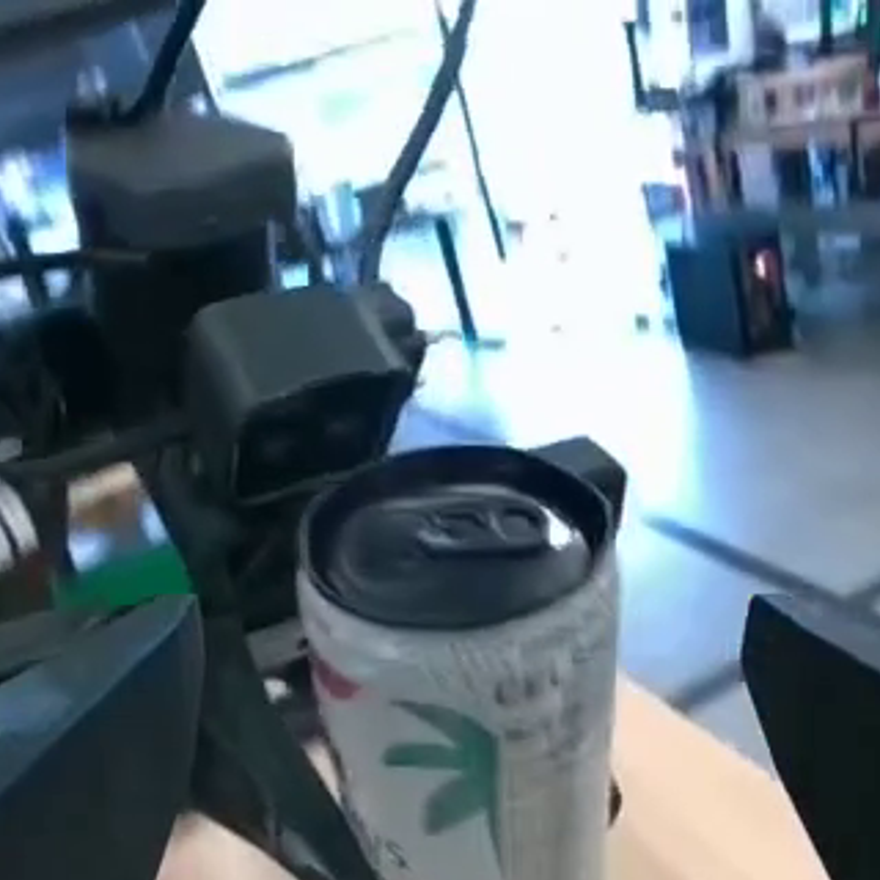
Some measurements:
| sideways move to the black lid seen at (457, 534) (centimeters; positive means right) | -0.3 |
